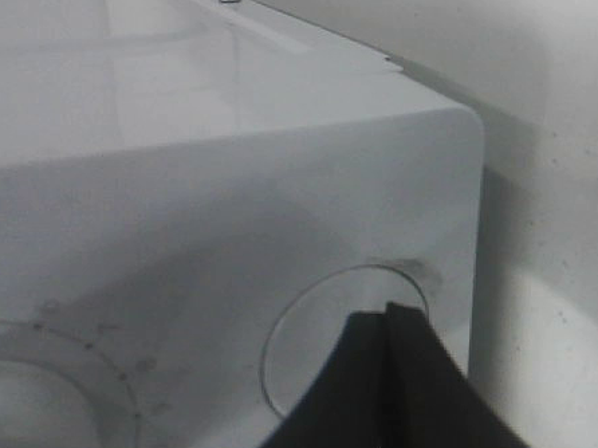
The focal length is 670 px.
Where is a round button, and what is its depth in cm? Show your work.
Location: (313, 330)
Endpoints: (262, 377), (402, 273)
Apparent size = √((402 − 262)² + (377 − 273)²) = 174 px
Physical size ≈ 3.3 cm
Depth = focal length × physical size ÷ apparent size = 670 × 3.3 ÷ 174 = 12.7 cm
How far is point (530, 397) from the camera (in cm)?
15.9
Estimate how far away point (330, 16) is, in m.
0.241
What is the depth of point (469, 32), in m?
0.162
